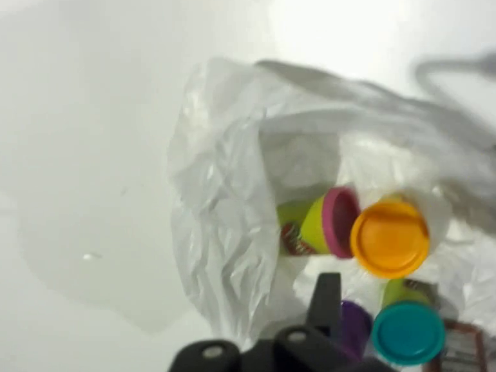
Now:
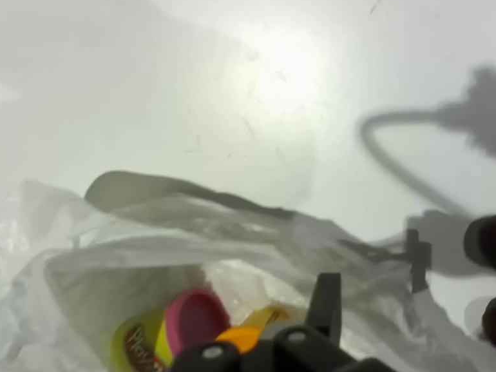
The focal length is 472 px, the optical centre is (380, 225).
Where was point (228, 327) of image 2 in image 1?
[360, 214]
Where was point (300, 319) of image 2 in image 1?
[424, 206]
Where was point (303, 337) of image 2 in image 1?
on the gripper
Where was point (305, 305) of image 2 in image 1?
[429, 193]
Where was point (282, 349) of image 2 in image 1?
on the gripper
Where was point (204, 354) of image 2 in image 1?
on the gripper
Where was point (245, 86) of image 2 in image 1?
out of view
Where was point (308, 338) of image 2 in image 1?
on the gripper
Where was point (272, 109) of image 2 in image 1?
[419, 5]
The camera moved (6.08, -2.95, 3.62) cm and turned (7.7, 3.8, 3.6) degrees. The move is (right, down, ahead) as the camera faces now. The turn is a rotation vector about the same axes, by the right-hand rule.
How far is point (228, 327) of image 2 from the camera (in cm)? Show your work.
Same point in image 1: (360, 214)
Lens distortion: small
Corrected for the turn = (360, 214) rotated by (-7.7, -3.8, -3.6) degrees = (330, 280)
Parallax in x = 330 - 228 = 102 px
Pixels from centre = 330 - 380 = -50 px
Depth = (focal length * move right - pixels from centre * move ahead) / parallax = (472 * 6.08 - (-50) * 3.62) / 102 = (2869.76 - (-181)) / 102 = 3050.76 / 102 = 29.9 cm
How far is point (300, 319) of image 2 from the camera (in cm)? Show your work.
Same point in image 1: (424, 206)
Lens distortion: small
Corrected for the turn = (424, 206) rotated by (-7.7, -3.8, -3.6) degrees = (393, 268)
Parallax in x = 393 - 300 = 93 px
Pixels from centre = 393 - 380 = 13 px
Depth = (focal length * move right - pixels from centre * move ahead) / parallax = (472 * 6.08 - 13 * 3.62) / 93 = (2869.76 - 47.06) / 93 = 2822.7 / 93 = 30.4 cm
